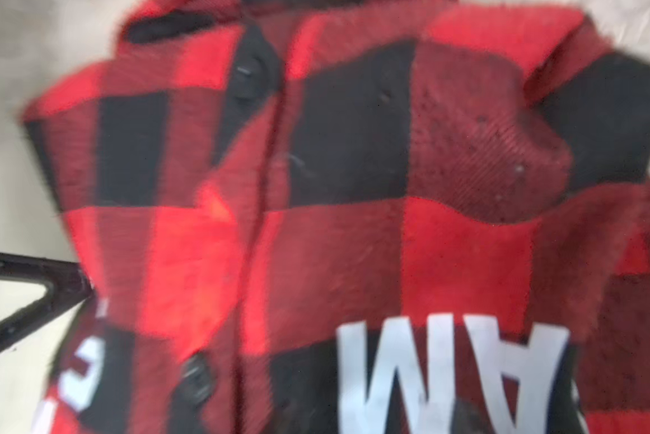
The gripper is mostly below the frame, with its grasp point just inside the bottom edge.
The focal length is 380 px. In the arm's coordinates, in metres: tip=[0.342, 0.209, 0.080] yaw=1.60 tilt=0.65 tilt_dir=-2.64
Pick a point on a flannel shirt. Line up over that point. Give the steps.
Flannel shirt: at (368, 231)
Spot straight below the gripper: (384, 411)
Gap right in the image ~ -0.001 m
Gap up in the image ~ 0.047 m
Image right, in the arm's axes = (cos(yaw), sin(yaw)) = (cos(1.60), sin(1.60)) = (-0.029, 1.000)
Image up, in the arm's axes = (-sin(yaw), cos(yaw)) = (-1.000, -0.029)
Move = gap right * image right + gap up * image up = -0.001 * (-0.029, 1.000) + 0.047 * (-1.000, -0.029) = (-0.047, -0.002) m
New position = tip + move = (0.342, 0.209) + (-0.047, -0.002) = (0.295, 0.207) m
Length of the move = sqrt((-0.047)**2 + (-0.002)**2) = 0.047 m
Lined up before moving (within 0.02 m)? 0.047 >= 0.02, so no
